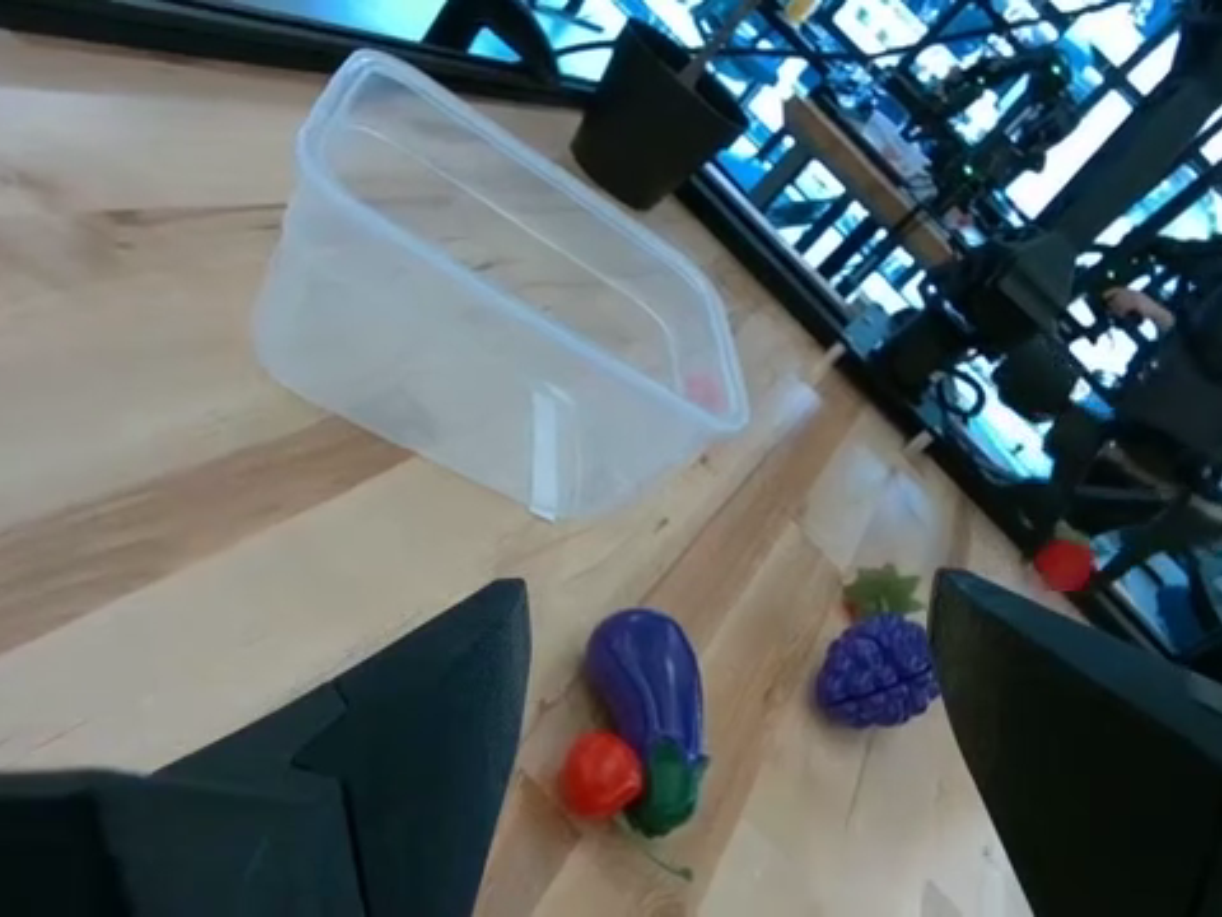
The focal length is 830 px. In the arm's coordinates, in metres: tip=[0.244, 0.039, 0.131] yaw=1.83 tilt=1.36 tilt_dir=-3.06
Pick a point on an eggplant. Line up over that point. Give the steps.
Eggplant: at (645, 678)
Where the gripper would land: below the picture
Gap right in the picture ≈ 0.080 m
Gap up in the picture ≈ 0.103 m
Picture right, in the arm's axes = (cos(yaw), sin(yaw)) = (cos(1.83), sin(1.83)) = (-0.256, 0.967)
Picture up, in the arm's axes = (-sin(yaw), cos(yaw)) = (-0.967, -0.256)
Move = gap right * picture right + gap up * picture up = 0.080 * (-0.256, 0.967) + 0.103 * (-0.967, -0.256) = (-0.120, 0.051) m
Goal = tip + move = (0.244, 0.039) + (-0.120, 0.051) = (0.124, 0.090) m
Distance to move = sqrt((-0.120)^2 + 0.051^2) = 0.130 m
Lined up before moving (within 0.02 m)? 0.130 >= 0.02, so no
